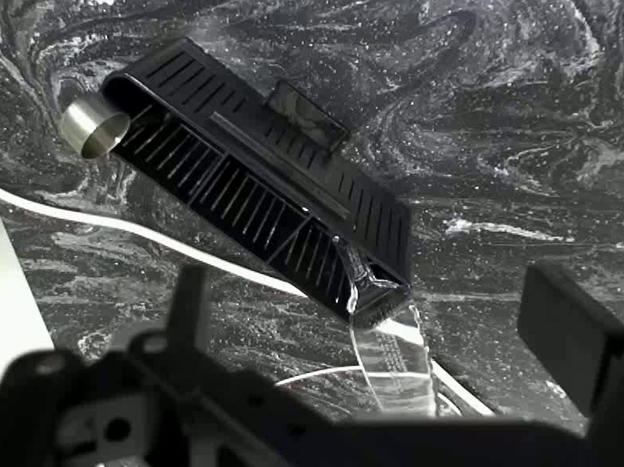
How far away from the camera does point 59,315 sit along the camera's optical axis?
0.65 m

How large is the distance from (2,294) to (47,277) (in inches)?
3.96

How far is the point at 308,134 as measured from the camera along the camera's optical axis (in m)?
0.49

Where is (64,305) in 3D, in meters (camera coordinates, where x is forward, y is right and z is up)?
(0.641, -0.282, -0.082)

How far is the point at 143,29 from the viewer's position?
47.0 centimetres

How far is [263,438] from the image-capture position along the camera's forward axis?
0.08m

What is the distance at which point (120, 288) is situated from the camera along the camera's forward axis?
61.6cm

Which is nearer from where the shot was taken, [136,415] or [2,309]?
[136,415]

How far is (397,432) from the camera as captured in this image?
0.317ft

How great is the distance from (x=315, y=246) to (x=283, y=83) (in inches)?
5.43

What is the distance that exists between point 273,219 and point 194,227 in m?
0.12

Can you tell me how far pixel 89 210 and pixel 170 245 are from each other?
0.09 metres

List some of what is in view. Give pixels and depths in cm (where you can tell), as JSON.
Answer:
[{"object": "tabletop", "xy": [534, 174], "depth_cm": 49.0}, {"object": "metal cup", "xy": [84, 119], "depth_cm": 37.2}, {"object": "clear scoop", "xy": [391, 351]}, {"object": "box", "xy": [281, 161], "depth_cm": 42.1}]

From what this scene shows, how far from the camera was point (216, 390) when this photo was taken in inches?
3.65

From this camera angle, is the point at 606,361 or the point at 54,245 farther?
the point at 54,245

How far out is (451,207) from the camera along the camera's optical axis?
20.24 inches

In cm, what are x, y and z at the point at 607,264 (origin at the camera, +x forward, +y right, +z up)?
(52.2, 24.9, -2.6)

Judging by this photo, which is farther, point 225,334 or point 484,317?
point 225,334
